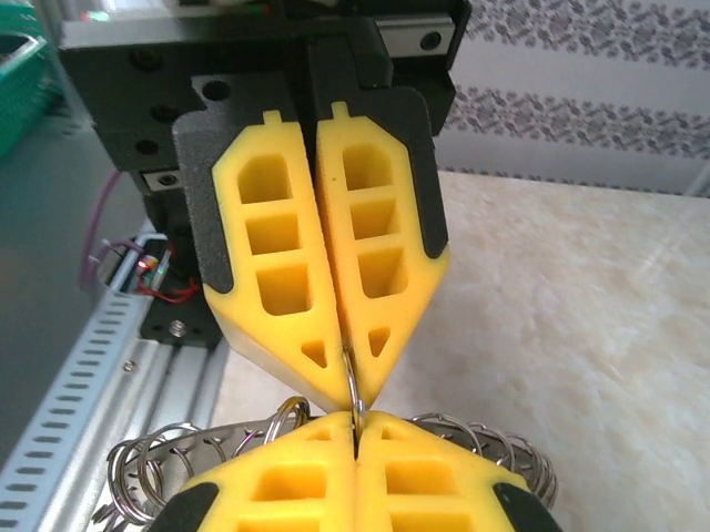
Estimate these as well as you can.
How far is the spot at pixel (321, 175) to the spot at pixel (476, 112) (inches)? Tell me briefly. About 25.4 inches, straight-line.
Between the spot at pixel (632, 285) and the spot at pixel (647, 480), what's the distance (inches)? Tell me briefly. Looks like 9.8 inches.
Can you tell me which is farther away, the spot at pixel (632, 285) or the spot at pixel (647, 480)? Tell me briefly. Probably the spot at pixel (632, 285).
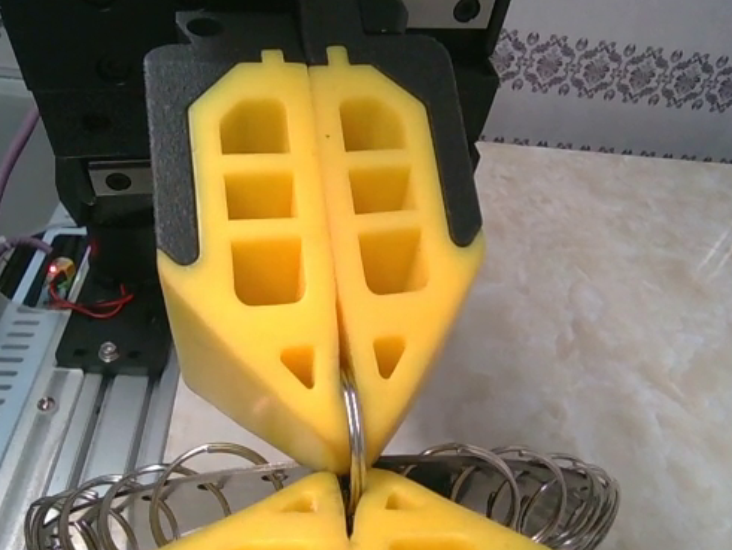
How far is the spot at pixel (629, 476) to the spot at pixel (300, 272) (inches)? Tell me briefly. About 14.6 inches, straight-line.
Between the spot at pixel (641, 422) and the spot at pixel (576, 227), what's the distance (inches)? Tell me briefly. Looks like 8.9 inches.
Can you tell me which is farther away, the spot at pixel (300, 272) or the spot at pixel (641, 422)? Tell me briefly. Probably the spot at pixel (641, 422).
